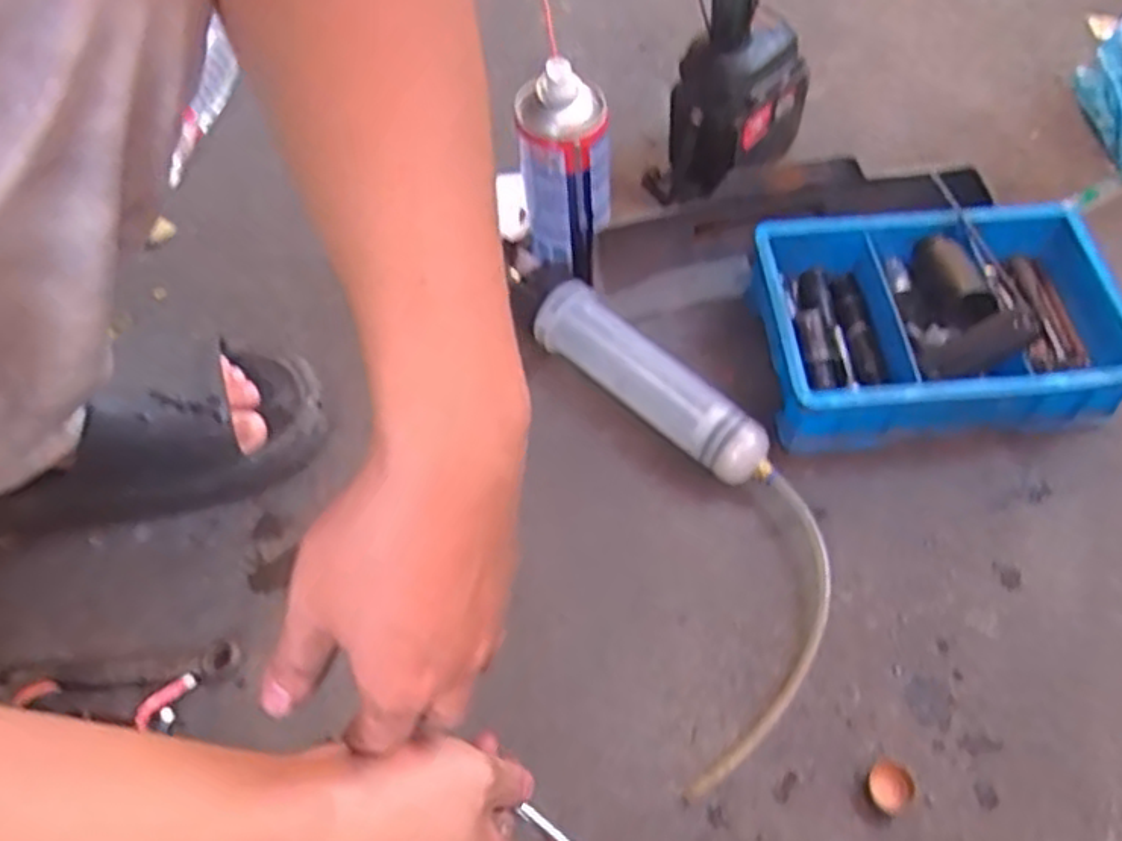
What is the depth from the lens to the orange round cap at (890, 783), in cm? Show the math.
Edge pixels: (888, 758), (888, 816)
Actual size across the view ≈ 3.4 cm
Size in pixels = 816 − 758 = 58 px
Focal length ≈ 850 px
Depth = focal length × actual size ÷ size in pixels = 850 × 3.4 ÷ 58 = 49.8 cm
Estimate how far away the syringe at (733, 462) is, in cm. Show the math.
Edge pixels: (538, 270), (710, 792)
Actual size across the view ≈ 37.8 cm
Size in pixels = √((710 − 538)² + (792 − 270)²) = 550 px
Depth = focal length × actual size ÷ size in pixels = 850 × 37.8 ÷ 550 = 58.4 cm
